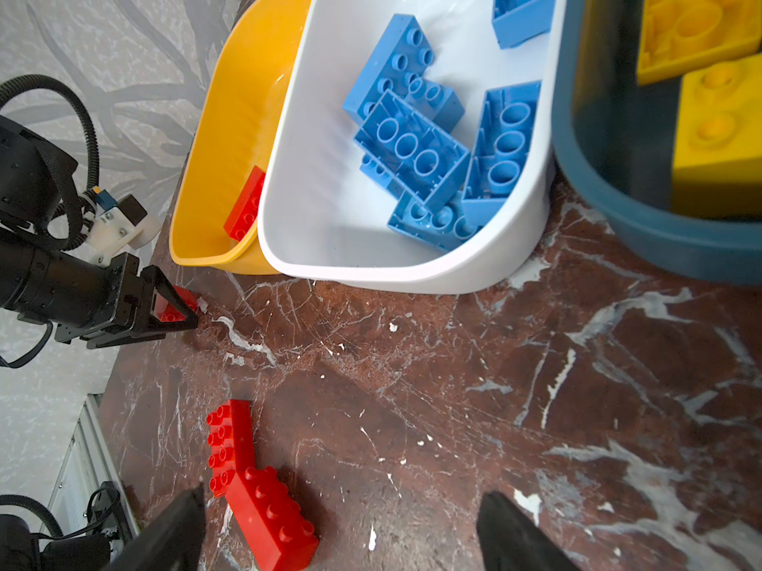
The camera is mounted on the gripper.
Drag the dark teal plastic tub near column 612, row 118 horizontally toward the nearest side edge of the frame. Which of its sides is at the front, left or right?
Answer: Right.
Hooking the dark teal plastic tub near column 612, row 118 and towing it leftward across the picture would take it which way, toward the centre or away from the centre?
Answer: Toward the centre.
